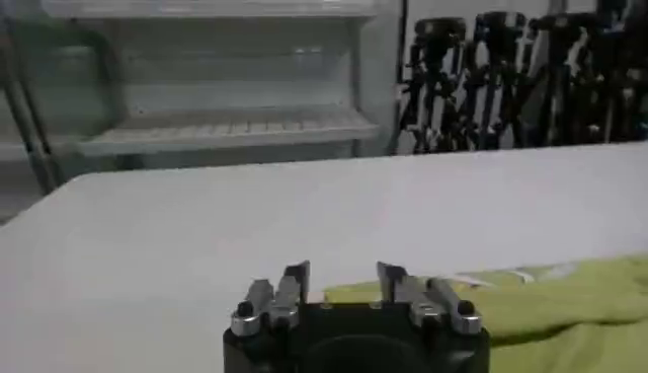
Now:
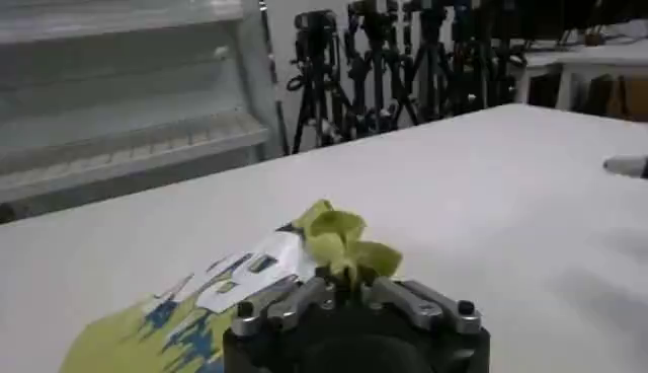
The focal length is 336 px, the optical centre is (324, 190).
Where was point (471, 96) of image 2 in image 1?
[593, 127]
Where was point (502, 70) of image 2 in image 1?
[637, 103]
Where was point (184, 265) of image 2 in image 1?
[348, 235]
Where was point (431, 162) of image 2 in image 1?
[581, 186]
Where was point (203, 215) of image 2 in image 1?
[350, 194]
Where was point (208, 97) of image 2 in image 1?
[318, 88]
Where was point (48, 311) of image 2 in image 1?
[237, 249]
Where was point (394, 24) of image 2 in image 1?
[517, 40]
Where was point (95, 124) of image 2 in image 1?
[217, 97]
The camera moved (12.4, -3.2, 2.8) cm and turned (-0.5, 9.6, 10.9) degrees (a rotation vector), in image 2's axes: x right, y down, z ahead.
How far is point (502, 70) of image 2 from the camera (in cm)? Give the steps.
Match in image 1: (637, 103)
Lens distortion: small
Without the rotation = (637, 103) rotated by (0.5, -9.6, -10.9) degrees = (528, 65)
Parallax in x = 528 - 502 = 26 px
Pixels from centre = 528 - 324 = 204 px
Depth = (focal length * move right - pixels from centre * move ahead) / parallax = (336 * 12.4 - 204 * 2.8) / 26 = (4166.4 - 571.2) / 26 = 3595.2 / 26 = 138.3 cm
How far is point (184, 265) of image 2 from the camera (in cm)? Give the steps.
Match in image 1: (348, 235)
Lens distortion: small
Without the rotation = (348, 235) rotated by (0.5, -9.6, -10.9) degrees = (300, 232)
Parallax in x = 300 - 184 = 116 px
Pixels from centre = 300 - 324 = -24 px
Depth = (focal length * move right - pixels from centre * move ahead) / parallax = (336 * 12.4 - (-24) * 2.8) / 116 = (4166.4 - (-67.2)) / 116 = 4233.6 / 116 = 36.5 cm
